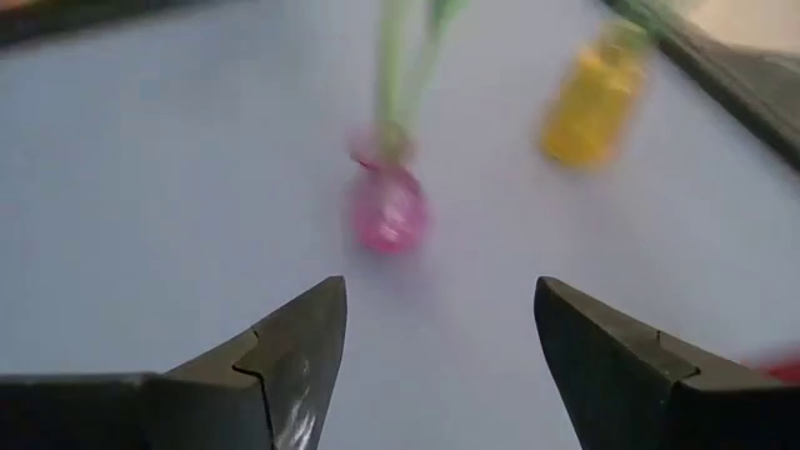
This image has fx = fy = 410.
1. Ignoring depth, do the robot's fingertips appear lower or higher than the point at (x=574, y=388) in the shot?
The robot's fingertips are higher in the shot.
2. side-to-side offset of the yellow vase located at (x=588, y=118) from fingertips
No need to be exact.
Looks like 14 cm to the right.
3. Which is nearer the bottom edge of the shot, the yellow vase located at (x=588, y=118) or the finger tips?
The finger tips are nearer the bottom of the shot than the yellow vase located at (x=588, y=118).
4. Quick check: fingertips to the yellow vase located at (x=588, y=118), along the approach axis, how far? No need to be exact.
Approximately 25 cm.
